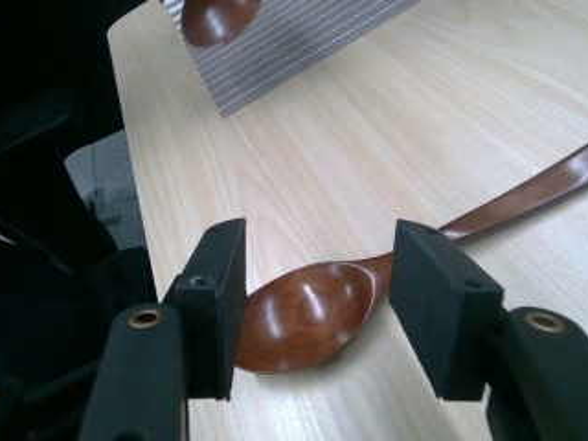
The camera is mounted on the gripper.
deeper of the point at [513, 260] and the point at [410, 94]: The point at [410, 94].
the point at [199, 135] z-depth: 28 centimeters.
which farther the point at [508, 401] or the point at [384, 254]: The point at [384, 254].
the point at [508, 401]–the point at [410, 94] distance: 20 centimeters.
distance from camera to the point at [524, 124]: 19 centimeters.
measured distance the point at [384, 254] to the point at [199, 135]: 17 centimeters.
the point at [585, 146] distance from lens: 17 centimeters.
